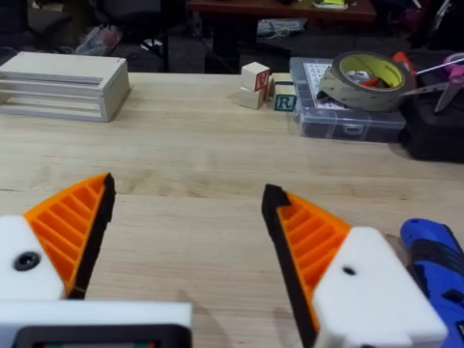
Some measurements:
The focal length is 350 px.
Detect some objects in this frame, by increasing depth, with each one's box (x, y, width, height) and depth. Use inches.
- clear plastic case: [290, 57, 116, 85], 18.4 in
- tape roll: [320, 51, 95, 60], 18.7 in
- wooden letter block: [241, 62, 30, 29], 20.1 in
- wooden letter block: [275, 84, 22, 28], 20.6 in
- wooden letter block: [239, 87, 27, 22], 21.0 in
- wooden letter block: [272, 72, 20, 11], 22.3 in
- clear plastic bag: [74, 25, 49, 31], 113.4 in

